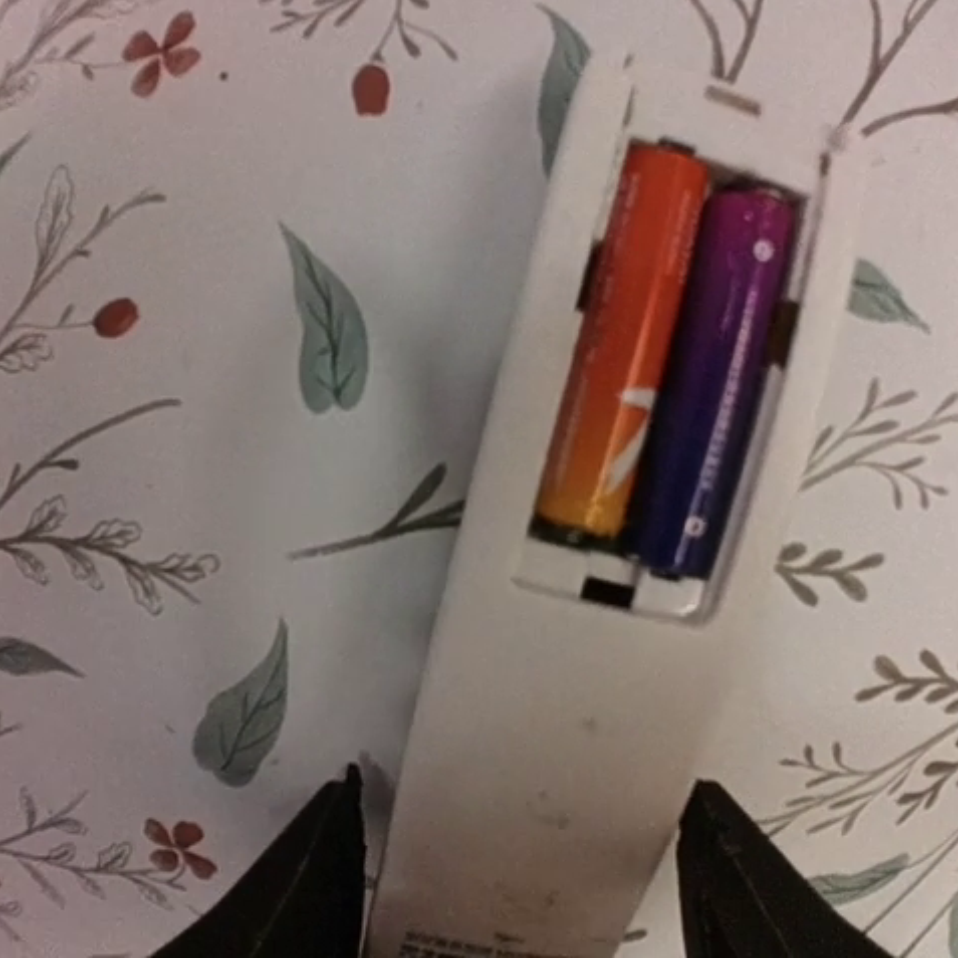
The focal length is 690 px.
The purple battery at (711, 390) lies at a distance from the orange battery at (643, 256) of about 16 millimeters.
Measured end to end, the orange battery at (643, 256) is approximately 44 millimeters.
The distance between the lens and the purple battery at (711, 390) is 70 millimeters.
